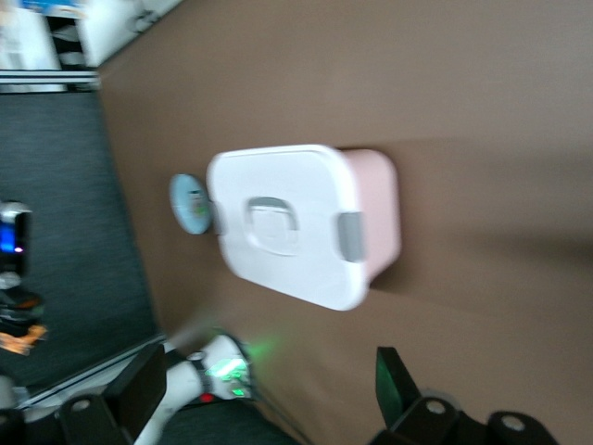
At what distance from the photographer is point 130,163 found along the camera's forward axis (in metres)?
1.37

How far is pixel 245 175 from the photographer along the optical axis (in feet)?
1.89

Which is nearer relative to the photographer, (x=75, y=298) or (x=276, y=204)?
(x=276, y=204)

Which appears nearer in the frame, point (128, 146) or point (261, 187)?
point (261, 187)

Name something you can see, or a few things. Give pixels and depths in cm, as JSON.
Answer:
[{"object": "box", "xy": [296, 232], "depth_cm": 51.6}]

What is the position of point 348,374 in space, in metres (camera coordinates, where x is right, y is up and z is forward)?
(0.108, -0.324, 0.771)

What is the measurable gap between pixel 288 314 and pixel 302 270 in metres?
0.38

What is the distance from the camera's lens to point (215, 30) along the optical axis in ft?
2.57

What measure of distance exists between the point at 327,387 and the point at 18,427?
82.5cm

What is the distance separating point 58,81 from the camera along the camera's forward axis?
1.33 meters

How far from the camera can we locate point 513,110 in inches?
16.61

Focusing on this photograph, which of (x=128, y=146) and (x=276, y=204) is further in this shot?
(x=128, y=146)

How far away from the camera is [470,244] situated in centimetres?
50.3

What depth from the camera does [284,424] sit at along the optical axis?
3.412 feet

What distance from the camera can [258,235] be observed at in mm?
597

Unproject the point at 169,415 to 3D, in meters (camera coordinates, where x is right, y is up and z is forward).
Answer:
(-0.352, -0.520, 0.964)

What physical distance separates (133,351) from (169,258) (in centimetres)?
57.3

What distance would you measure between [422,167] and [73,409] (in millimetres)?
507
